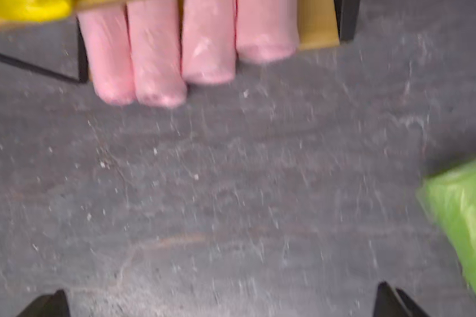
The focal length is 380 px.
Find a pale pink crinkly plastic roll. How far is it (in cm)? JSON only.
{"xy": [207, 2], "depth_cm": 35.3}
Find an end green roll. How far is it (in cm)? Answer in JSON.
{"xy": [467, 200], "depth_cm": 28.6}
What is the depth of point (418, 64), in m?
0.352
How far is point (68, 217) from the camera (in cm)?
42.7
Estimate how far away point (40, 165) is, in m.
0.446
